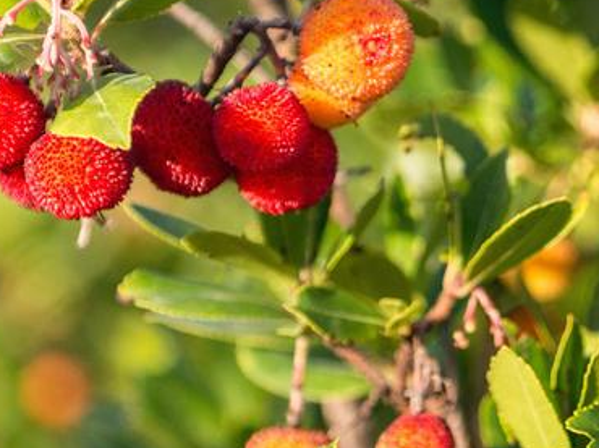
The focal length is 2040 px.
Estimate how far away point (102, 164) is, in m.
0.35
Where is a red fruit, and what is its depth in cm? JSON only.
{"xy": [356, 46], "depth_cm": 36.1}
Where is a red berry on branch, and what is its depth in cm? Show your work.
Pixel: (177, 141)
Edges: (156, 84), (198, 194)
Apparent span = √((198 - 156)² + (194 - 84)²) = 118 px
True span ≈ 2.1 cm
Distance from the camera = focal length × true span / apparent span = 2040 × 2.1 / 118 = 36.3 cm
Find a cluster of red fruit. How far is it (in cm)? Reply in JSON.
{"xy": [193, 123], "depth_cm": 36.1}
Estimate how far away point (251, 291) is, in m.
0.42
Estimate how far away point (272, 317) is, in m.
0.41
